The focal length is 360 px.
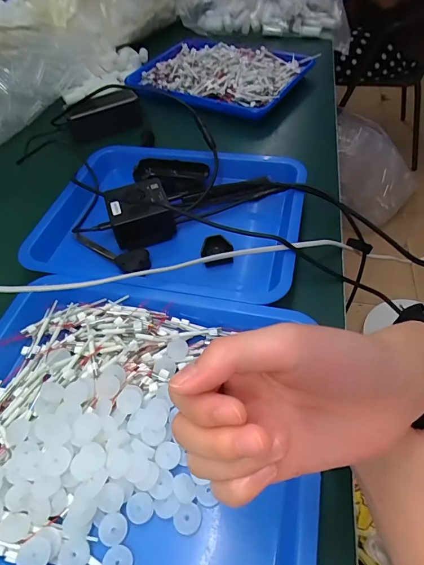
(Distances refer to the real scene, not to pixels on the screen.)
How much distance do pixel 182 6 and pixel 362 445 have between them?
0.960 meters

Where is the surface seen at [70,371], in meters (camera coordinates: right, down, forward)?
(-0.131, 0.082, 0.333)

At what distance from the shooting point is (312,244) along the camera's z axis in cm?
41.0

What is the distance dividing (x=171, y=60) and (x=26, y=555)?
80.4 centimetres

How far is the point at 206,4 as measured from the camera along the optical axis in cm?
85.1

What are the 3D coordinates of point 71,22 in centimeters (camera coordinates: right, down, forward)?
(-32.1, -59.5, 82.3)

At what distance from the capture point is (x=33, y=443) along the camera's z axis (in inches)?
11.80

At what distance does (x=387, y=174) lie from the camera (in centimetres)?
142.5

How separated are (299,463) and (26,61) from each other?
76.8cm

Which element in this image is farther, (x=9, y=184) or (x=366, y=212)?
(x=366, y=212)

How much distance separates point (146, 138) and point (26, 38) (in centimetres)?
28.8

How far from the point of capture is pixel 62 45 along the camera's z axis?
2.245ft

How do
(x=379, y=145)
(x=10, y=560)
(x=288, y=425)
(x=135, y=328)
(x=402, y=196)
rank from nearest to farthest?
1. (x=288, y=425)
2. (x=10, y=560)
3. (x=135, y=328)
4. (x=379, y=145)
5. (x=402, y=196)

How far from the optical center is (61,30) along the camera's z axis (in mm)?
679

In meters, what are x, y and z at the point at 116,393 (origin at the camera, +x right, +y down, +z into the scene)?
(-0.086, 0.100, 0.324)

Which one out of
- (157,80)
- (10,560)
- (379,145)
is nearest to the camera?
(10,560)

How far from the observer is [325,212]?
1.565 ft

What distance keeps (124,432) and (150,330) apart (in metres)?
0.103

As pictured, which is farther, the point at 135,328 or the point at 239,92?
the point at 239,92

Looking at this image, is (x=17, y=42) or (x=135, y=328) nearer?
(x=135, y=328)

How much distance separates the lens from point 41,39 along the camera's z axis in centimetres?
65.2

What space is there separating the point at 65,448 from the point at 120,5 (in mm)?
866

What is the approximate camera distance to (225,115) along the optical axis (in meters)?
0.645
